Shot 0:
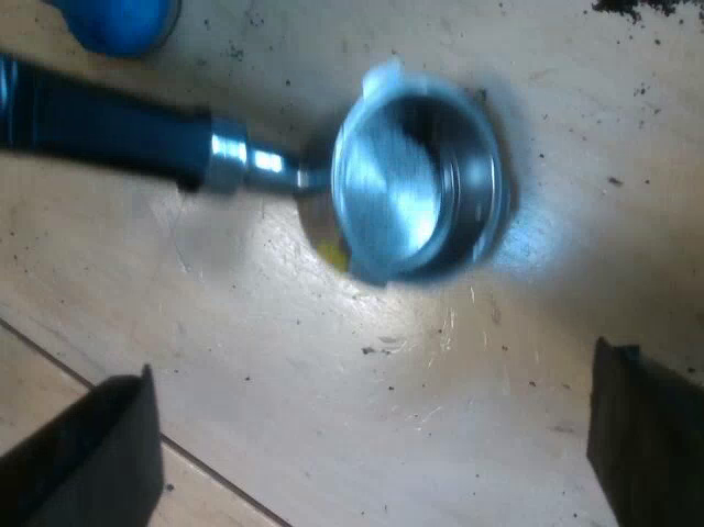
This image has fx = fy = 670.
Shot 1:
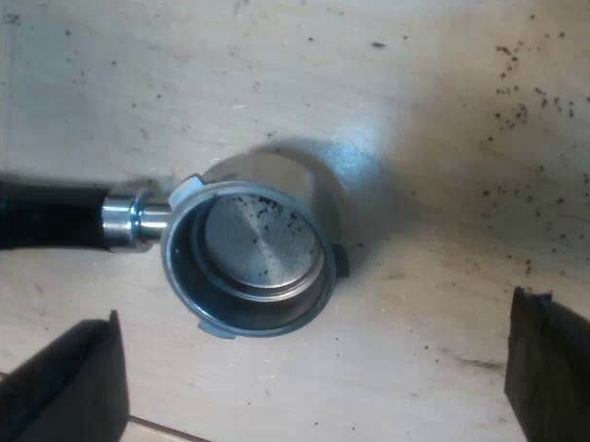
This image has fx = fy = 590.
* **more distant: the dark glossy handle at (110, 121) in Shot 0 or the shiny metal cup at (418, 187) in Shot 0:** The shiny metal cup
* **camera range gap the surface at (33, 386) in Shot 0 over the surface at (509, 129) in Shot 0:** 7.7 centimetres
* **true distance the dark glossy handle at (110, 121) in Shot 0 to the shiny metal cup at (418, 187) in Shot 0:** 10.3 centimetres
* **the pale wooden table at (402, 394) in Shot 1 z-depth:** 23.1 centimetres
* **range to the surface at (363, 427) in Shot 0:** 25.5 centimetres
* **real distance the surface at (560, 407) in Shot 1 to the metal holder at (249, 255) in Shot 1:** 15.7 centimetres
